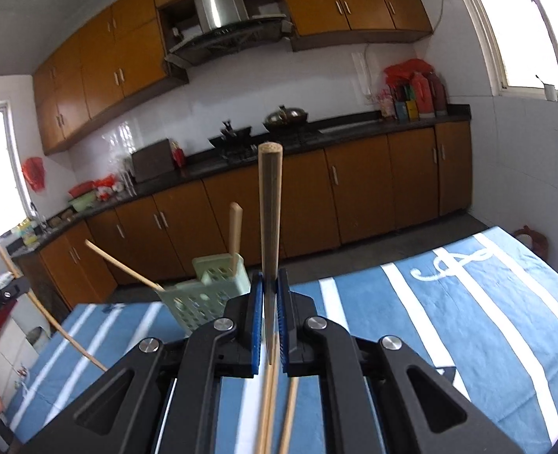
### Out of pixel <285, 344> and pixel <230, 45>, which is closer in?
Pixel <285, 344> is closest.

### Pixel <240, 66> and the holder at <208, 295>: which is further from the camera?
I think pixel <240, 66>.

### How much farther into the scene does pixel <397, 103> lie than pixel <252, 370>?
Just about 1.53 meters.

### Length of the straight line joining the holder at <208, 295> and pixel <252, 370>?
My estimate is 0.27 meters.

